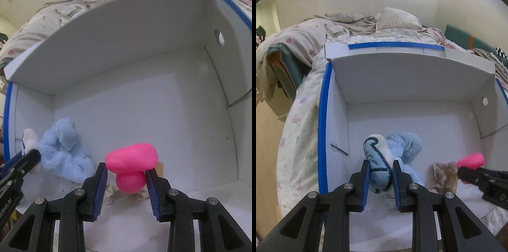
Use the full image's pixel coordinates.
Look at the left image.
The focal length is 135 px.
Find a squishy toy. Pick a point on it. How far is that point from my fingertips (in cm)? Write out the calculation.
Where the fingertips would meet: at (127, 170), depth ≈ 12.9 cm
Squishy toy: at (131, 157), depth ≈ 9.9 cm
Forward = object depth − fingertip depth = 9.9 − 12.9 = -3.0 cm
Right of the fingertips ≈ 0.2 cm
Down from the fingertips ≈ -1.9 cm
Total distance = √(forward² + right² + down²) = √((-3.0)² + 0.2² + (-1.9)²) = 3.6 cm
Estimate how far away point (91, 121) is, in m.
0.224
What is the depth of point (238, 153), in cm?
13.4
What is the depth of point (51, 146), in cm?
16.0
